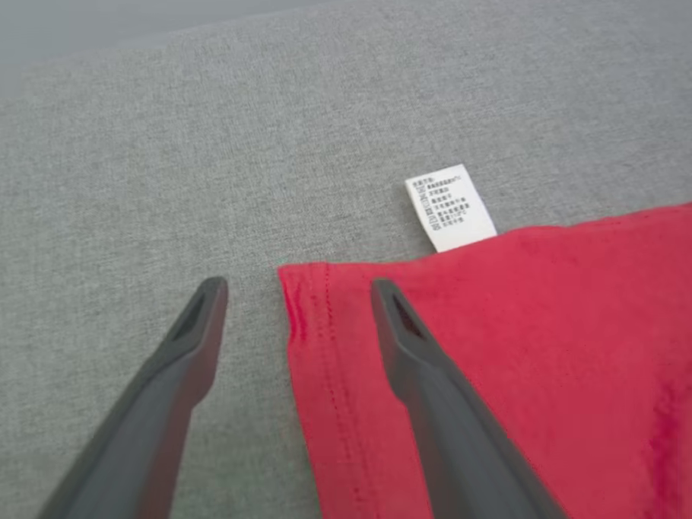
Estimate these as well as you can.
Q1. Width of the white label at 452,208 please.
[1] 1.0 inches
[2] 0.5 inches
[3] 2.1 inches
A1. 1

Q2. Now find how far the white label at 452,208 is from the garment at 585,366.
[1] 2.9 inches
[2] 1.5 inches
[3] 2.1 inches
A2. 1

